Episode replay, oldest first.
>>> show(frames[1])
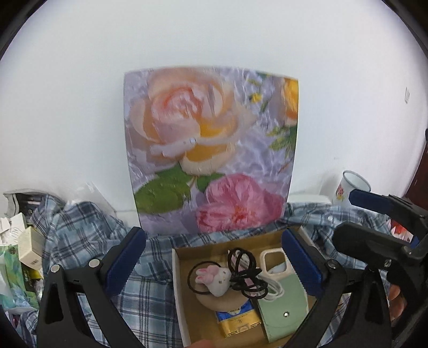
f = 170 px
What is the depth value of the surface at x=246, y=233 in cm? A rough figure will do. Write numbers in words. thirty-one centimetres
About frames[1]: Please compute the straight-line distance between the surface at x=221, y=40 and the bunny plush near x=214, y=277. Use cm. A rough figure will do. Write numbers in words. thirty-five centimetres
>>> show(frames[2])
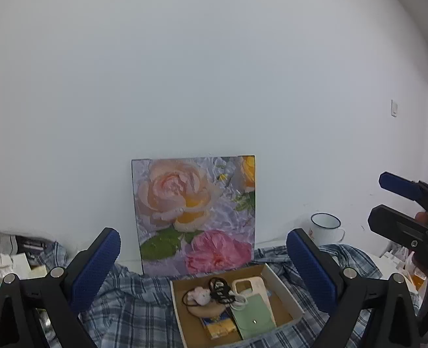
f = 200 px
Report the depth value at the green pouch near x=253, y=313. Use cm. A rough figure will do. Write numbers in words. thirty-two centimetres
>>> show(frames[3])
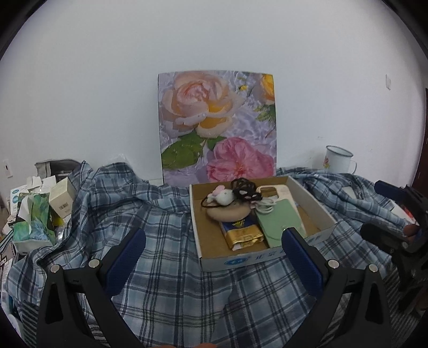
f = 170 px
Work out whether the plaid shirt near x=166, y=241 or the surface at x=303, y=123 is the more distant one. the surface at x=303, y=123
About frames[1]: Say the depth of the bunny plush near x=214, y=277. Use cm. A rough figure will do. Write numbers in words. eighteen centimetres
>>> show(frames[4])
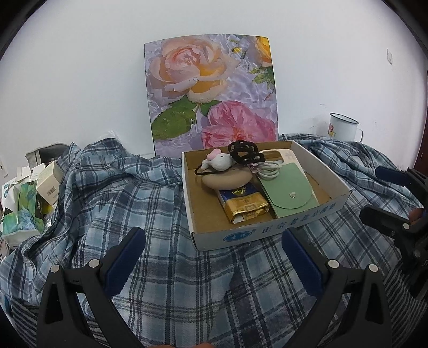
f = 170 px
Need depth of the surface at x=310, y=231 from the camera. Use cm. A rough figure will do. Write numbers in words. nineteen centimetres
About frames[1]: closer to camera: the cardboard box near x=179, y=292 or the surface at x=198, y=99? the cardboard box near x=179, y=292
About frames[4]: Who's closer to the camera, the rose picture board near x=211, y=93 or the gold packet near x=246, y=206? the gold packet
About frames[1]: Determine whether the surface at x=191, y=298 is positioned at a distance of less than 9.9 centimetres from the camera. nope
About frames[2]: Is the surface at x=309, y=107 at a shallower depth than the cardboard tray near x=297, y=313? nope
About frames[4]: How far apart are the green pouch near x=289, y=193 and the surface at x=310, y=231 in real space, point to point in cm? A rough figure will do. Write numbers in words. six centimetres
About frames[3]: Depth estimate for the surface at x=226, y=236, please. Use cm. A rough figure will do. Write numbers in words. twenty-five centimetres
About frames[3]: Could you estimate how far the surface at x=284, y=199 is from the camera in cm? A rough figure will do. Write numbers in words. twenty-nine centimetres
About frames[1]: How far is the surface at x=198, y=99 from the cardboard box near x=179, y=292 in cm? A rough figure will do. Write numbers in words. twenty-eight centimetres
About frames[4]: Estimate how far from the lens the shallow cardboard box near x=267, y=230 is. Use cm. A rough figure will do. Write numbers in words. seventeen centimetres
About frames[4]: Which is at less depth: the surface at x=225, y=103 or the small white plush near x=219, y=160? the small white plush near x=219, y=160
